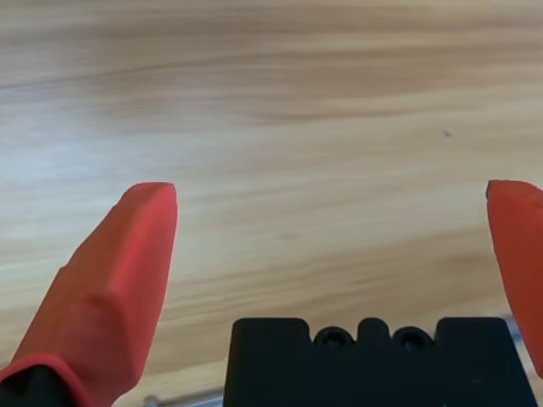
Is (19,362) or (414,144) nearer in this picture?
(19,362)

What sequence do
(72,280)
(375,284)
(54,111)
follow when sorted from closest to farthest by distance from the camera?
(72,280), (54,111), (375,284)

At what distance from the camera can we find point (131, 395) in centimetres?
35.8

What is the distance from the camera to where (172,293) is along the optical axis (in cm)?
34.2

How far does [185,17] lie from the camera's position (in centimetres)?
28.9

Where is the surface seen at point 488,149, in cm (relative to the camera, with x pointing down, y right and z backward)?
(-3.8, 15.5, -37.3)

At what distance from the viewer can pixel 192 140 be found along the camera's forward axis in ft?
1.027

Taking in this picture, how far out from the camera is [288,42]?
30.9 centimetres

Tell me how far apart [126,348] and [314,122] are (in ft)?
0.791

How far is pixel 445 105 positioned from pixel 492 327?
0.971ft

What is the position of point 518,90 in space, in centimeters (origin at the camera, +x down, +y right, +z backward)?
(-7.9, 17.4, -36.4)

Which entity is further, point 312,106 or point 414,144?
point 414,144

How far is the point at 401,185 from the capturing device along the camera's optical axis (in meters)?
0.362

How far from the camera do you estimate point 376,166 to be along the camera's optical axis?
35.2cm

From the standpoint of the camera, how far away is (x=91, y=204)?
31.0cm

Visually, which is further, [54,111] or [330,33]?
[330,33]

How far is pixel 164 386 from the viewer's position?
36.2 centimetres

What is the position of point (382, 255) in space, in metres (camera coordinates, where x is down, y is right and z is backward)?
(0.036, 0.078, -0.377)

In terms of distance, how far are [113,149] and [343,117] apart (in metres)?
0.138

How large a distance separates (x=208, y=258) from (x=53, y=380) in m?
0.251

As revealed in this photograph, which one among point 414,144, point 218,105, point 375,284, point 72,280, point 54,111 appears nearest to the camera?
point 72,280

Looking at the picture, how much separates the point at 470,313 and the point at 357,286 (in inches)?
4.27

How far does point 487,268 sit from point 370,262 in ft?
0.339
